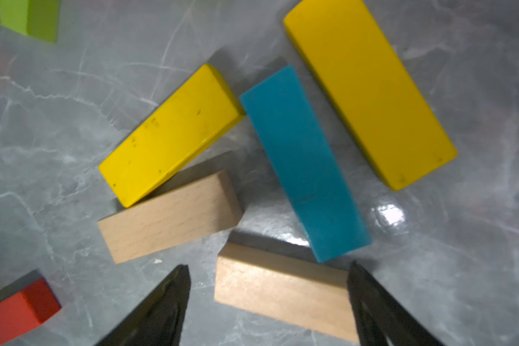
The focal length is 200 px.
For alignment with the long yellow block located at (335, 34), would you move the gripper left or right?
right
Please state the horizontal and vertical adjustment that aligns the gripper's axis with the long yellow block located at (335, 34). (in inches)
1.3 in right / 3.7 in up
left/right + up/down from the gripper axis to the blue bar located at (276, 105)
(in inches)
0.3 in right / 2.6 in up
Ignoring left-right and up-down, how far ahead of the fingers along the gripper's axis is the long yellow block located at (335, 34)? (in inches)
approx. 1.6 in
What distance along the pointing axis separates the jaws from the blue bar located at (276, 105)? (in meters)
approx. 0.036 m
